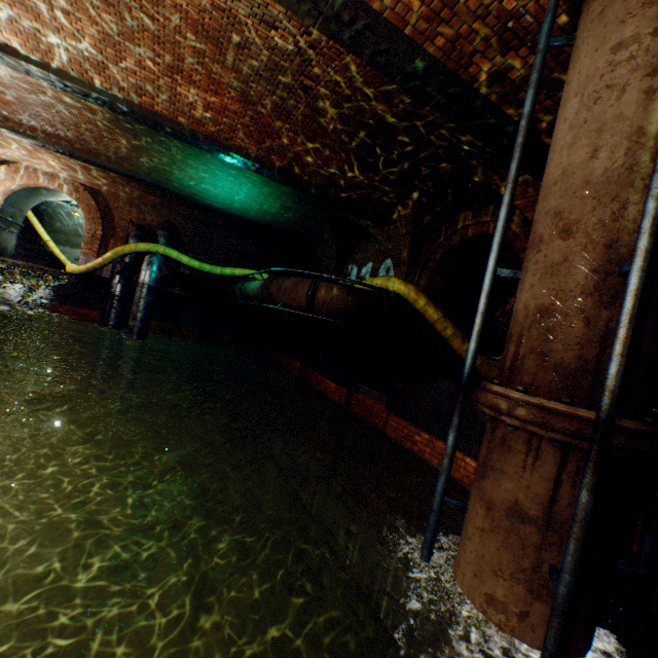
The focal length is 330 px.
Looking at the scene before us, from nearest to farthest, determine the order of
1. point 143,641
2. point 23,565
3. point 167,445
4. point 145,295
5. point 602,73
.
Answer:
point 602,73 → point 143,641 → point 23,565 → point 145,295 → point 167,445

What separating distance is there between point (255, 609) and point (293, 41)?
9878 millimetres

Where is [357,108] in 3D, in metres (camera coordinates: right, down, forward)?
(0.52, -4.03, 6.02)

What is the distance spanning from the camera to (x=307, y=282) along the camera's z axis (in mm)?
8688

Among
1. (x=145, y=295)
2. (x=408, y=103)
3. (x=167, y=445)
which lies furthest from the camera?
(x=167, y=445)

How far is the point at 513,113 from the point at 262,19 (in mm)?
3826

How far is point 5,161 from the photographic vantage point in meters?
13.4

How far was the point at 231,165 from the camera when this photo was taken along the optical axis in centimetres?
954

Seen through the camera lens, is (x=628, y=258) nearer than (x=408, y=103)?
Yes

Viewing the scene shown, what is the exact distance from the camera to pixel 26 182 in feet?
45.4

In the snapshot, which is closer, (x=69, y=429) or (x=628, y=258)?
(x=628, y=258)

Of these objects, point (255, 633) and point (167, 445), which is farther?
point (167, 445)

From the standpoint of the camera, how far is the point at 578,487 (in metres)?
2.10

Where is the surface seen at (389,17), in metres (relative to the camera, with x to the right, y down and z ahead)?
(0.71, -3.69, 3.90)

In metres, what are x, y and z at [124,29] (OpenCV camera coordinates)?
(-3.38, -4.96, 5.44)

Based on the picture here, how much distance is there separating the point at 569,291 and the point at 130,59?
799cm

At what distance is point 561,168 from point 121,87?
8.11 metres

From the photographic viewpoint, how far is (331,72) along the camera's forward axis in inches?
204

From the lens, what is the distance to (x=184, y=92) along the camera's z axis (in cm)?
657

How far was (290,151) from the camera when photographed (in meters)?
7.86

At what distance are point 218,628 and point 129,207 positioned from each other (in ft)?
53.7

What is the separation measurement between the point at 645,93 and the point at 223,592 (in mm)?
9456

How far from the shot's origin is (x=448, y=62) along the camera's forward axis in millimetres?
4312
